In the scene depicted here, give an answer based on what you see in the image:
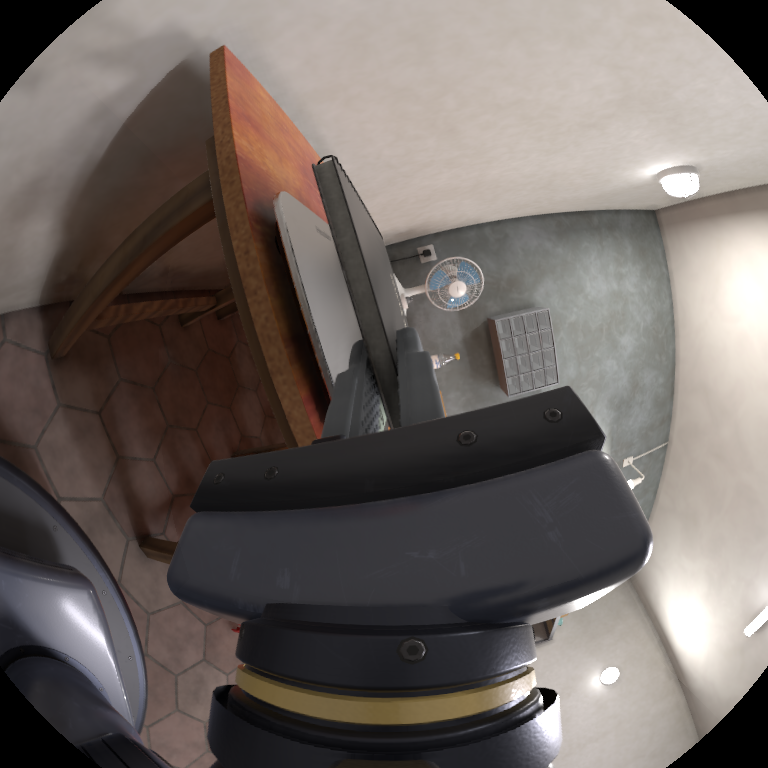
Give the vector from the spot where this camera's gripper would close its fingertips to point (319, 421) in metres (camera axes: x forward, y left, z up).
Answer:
(0.026, 0.044, -0.043)

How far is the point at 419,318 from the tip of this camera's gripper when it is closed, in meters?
1.36

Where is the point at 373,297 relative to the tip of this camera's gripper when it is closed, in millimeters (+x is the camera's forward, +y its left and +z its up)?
(-33, 7, 19)

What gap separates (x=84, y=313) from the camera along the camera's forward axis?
29.2 centimetres

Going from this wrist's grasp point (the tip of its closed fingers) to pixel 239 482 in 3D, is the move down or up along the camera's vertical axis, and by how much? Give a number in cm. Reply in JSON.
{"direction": "down", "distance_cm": 4.6}

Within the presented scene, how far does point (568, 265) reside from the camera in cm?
127.1

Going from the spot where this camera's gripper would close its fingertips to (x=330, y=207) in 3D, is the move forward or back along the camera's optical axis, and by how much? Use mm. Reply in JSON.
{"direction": "back", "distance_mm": 43}

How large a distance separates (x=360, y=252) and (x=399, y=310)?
0.13 m

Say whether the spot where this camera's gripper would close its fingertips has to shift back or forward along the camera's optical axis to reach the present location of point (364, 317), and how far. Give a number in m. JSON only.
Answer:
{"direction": "back", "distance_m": 0.030}

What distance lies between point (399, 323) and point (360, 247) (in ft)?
0.32

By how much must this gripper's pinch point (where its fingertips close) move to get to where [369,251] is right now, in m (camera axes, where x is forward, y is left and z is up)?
(-0.016, 0.010, 0.050)

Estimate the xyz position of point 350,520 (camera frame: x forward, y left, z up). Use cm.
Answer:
(5.2, 0.7, -2.7)

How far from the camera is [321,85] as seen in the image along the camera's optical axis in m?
0.22

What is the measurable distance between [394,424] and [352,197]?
12.1 centimetres

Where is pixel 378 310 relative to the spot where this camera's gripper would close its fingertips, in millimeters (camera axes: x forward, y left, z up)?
(-35, 5, 13)

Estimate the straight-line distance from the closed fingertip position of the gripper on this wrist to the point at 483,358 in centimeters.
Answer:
143.6

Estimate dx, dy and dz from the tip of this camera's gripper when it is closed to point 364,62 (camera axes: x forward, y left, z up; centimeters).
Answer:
(3.6, 2.6, 37.6)

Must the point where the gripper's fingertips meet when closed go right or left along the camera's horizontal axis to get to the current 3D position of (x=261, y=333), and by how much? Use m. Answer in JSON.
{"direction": "left", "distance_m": 0.075}

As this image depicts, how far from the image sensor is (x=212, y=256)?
0.70 m

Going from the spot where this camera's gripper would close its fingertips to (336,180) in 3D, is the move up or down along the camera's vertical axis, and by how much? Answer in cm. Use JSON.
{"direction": "up", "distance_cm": 7.5}
